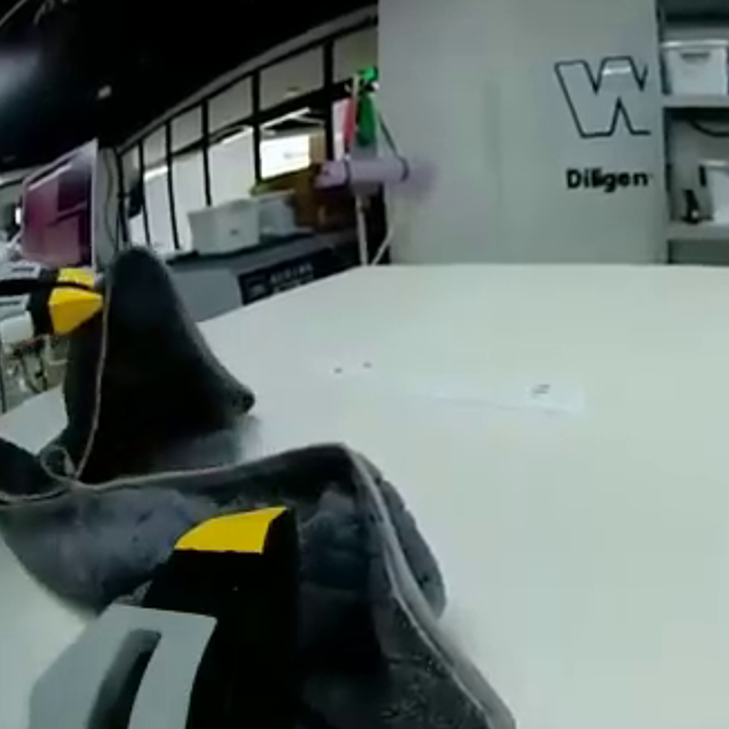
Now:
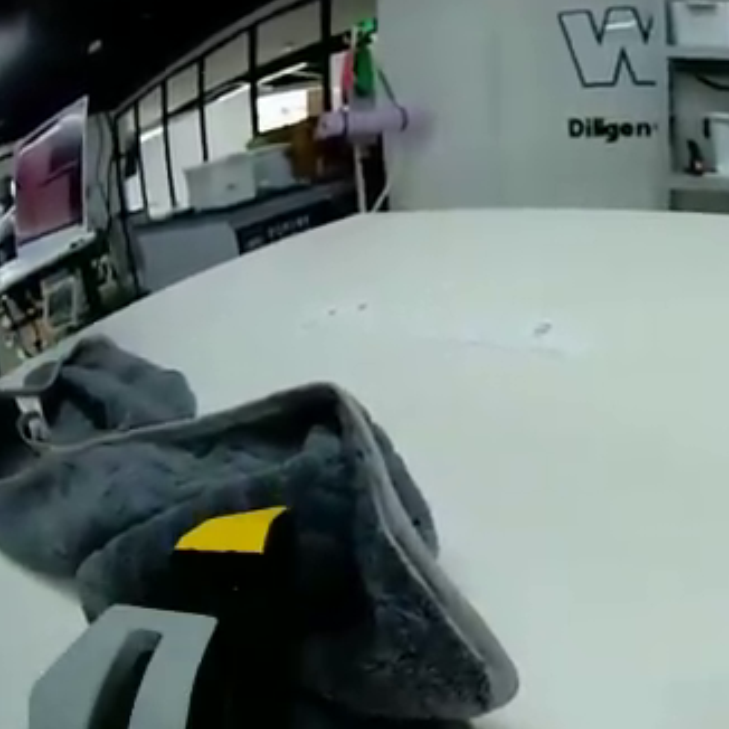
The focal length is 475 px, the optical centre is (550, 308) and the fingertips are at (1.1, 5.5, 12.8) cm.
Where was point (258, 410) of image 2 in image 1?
[273, 465]
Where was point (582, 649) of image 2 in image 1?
[579, 694]
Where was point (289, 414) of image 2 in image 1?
[303, 471]
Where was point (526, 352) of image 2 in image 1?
[526, 410]
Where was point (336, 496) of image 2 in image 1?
[351, 555]
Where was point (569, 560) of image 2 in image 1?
[566, 613]
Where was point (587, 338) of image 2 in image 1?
[585, 392]
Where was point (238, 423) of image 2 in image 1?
[254, 476]
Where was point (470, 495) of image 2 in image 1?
[475, 553]
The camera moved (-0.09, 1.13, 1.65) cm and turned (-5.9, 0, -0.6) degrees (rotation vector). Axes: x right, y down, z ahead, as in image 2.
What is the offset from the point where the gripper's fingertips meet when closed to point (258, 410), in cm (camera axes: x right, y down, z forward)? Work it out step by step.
Same point in image 1: (273, 465)
Lens distortion: too large to triangulate
Estimated depth ≈ 17.4 cm
Right of the camera ≈ -12.7 cm
Down from the camera ≈ 4.4 cm
Offset = (right, down, depth) - fingertips = (-12.7, 4.4, 17.4) - (1.1, 5.5, 12.8) = (-13.8, -1.1, 4.6) cm
If I closed now, would that point be between the fingertips? no
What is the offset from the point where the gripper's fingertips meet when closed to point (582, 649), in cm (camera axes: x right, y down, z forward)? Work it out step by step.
Same point in image 1: (579, 694)
Lens distortion: too large to triangulate
Estimated depth ≈ 13.7 cm
Right of the camera ≈ 1.1 cm
Down from the camera ≈ 12.2 cm
Offset = (right, down, depth) - fingertips = (1.1, 12.2, 13.7) - (1.1, 5.5, 12.8) = (0.0, 6.7, 0.9) cm
If I closed now, would that point be between the fingertips? no
